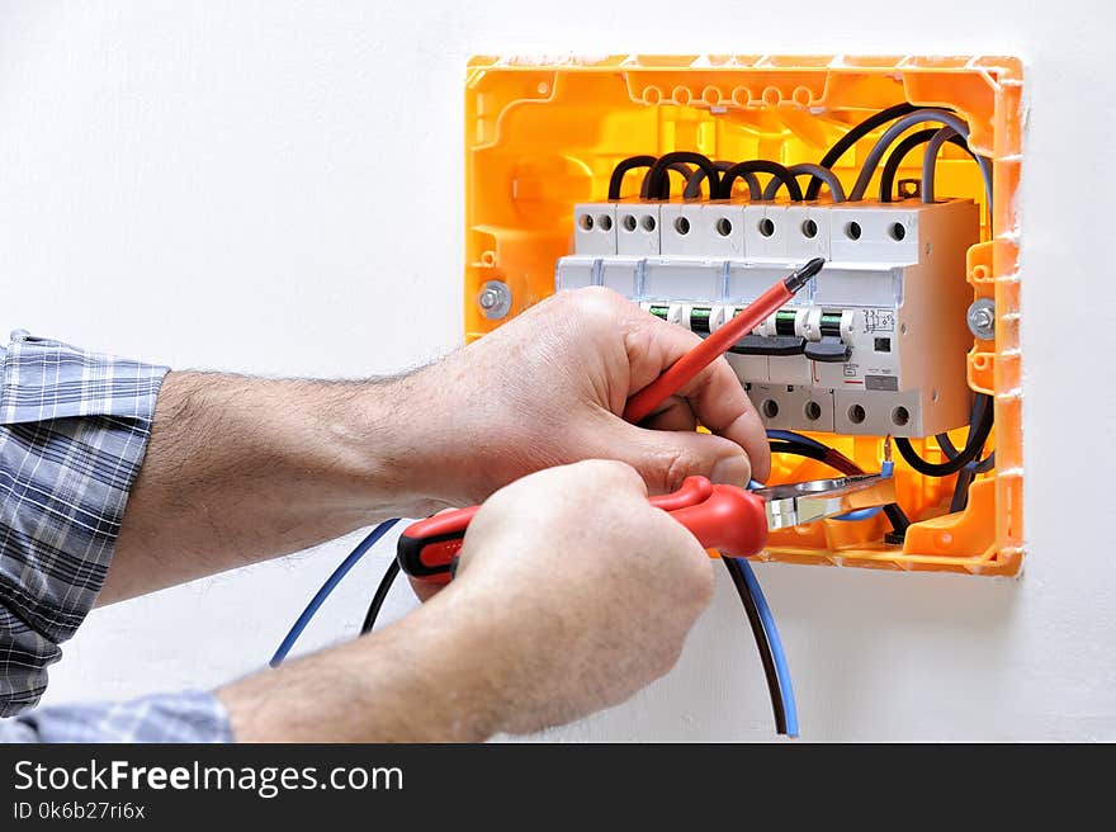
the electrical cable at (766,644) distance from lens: 90.2 cm.
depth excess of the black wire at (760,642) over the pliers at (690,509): 12.0 cm.
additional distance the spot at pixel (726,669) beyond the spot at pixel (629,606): 23.8 cm.
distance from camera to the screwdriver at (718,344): 85.7 cm.
